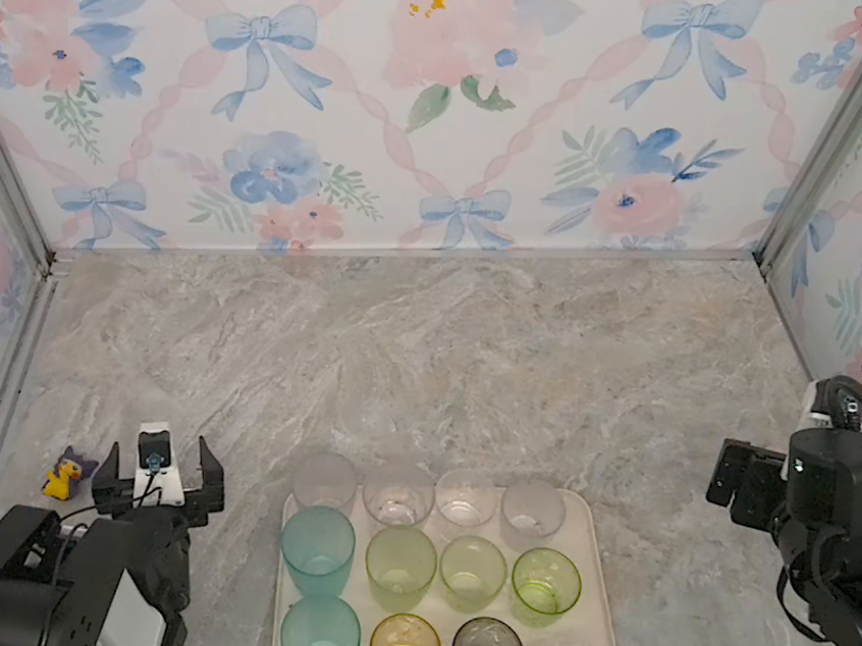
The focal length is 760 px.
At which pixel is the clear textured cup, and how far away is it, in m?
(326, 480), 0.885 m
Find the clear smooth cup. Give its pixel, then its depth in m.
(403, 494), 0.895 m
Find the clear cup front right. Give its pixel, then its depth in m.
(586, 449), 1.021 m
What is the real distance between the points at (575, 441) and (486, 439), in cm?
12.0
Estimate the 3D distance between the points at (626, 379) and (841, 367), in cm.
31.5
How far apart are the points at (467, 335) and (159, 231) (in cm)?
53.8
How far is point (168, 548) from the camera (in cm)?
70.1
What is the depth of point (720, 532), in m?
0.945
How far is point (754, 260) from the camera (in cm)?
127.5
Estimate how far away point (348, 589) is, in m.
0.886
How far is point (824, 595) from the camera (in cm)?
52.3
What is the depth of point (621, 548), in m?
0.931
